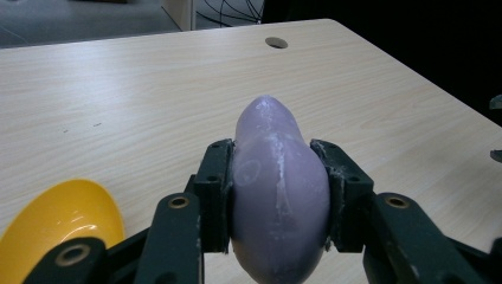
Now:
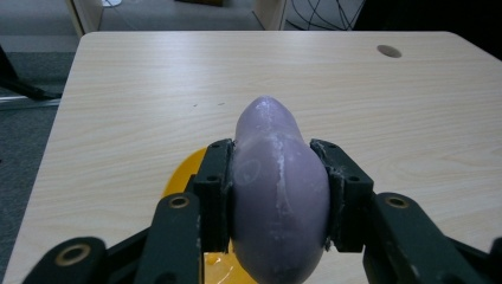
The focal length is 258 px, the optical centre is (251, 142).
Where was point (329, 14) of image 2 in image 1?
[238, 4]
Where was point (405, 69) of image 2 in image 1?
[290, 59]
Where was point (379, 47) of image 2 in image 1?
[267, 40]
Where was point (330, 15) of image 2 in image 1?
[240, 5]
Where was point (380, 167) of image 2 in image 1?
hidden
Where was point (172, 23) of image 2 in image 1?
[68, 26]
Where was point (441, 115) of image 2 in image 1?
[320, 99]
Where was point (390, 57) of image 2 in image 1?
[277, 48]
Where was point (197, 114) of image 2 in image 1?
[68, 142]
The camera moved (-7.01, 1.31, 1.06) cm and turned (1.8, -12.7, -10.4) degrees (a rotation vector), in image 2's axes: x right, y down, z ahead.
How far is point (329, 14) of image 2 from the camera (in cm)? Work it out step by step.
In image 1: (238, 4)
Lens distortion: small
Without the rotation = (238, 4) rotated by (-1.8, 12.7, 10.4) degrees = (320, 16)
Shift in x = 320 - 329 = -9 px, too small to triangulate
Depth by eye ≈ 237.3 cm
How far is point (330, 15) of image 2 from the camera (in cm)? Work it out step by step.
In image 1: (240, 5)
Lens distortion: small
Without the rotation = (240, 5) rotated by (-1.8, 12.7, 10.4) degrees = (322, 17)
Shift in x = 322 - 330 = -8 px, too small to triangulate
Depth by eye ≈ 236.3 cm
